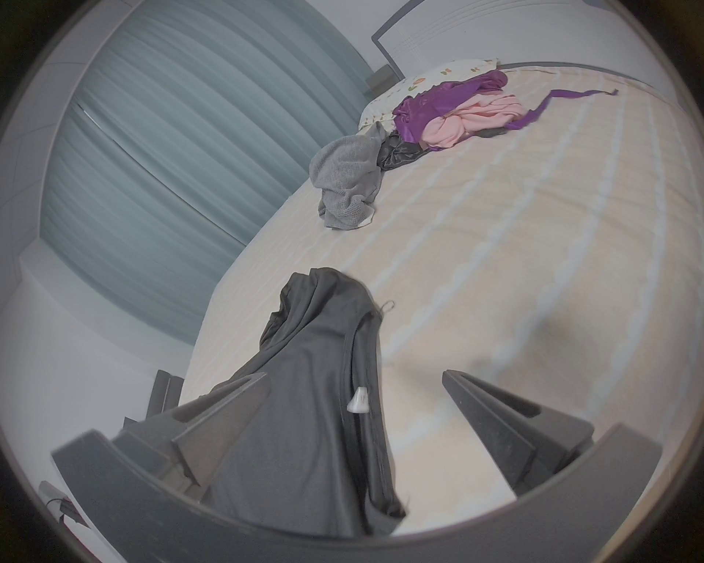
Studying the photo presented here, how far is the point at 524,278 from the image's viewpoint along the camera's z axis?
12.5 centimetres

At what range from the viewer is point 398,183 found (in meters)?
0.332

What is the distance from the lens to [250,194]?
4.155 feet

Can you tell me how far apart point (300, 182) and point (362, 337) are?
1.465 metres

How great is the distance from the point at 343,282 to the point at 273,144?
140.8 cm

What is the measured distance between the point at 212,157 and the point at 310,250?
1.356 metres

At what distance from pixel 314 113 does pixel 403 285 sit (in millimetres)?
1511

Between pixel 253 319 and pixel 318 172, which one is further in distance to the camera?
pixel 253 319

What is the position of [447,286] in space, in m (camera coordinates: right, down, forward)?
(0.093, 0.004, 0.172)

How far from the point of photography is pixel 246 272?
2.461ft

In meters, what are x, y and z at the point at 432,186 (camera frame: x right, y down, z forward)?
(0.125, -0.147, 0.262)

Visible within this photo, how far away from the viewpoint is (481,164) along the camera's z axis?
0.215 m

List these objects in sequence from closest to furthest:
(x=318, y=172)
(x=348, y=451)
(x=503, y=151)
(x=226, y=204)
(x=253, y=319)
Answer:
1. (x=348, y=451)
2. (x=503, y=151)
3. (x=318, y=172)
4. (x=253, y=319)
5. (x=226, y=204)

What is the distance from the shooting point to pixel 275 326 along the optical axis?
30.3 centimetres

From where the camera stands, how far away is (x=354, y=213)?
306 mm

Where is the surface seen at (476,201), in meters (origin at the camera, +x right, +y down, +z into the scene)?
(0.152, -0.097, 0.194)

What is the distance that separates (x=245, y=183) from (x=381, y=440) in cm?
160.3

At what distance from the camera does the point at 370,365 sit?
0.174 m

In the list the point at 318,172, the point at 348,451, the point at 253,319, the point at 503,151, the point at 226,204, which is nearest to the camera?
the point at 348,451

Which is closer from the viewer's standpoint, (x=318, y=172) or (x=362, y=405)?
(x=362, y=405)

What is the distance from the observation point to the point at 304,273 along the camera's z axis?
0.359 meters

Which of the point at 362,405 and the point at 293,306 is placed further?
the point at 293,306

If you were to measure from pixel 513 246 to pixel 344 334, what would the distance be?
0.196 meters
